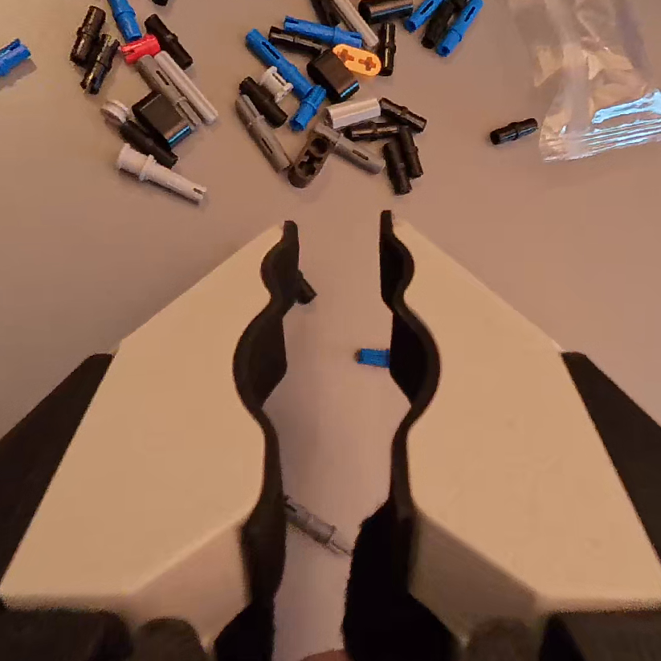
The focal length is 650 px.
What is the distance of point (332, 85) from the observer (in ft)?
0.610

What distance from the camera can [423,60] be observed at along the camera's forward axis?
0.666 ft

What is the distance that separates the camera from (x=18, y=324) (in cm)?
16.5

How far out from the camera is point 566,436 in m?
0.081

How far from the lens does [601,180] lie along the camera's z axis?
0.218 meters

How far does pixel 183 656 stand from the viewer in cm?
6.0

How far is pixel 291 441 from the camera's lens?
181 millimetres

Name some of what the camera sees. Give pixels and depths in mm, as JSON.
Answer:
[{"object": "grey pin", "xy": [316, 528], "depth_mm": 176}, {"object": "small blue pin", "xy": [372, 356], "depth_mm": 185}]

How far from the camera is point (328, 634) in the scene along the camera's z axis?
179mm
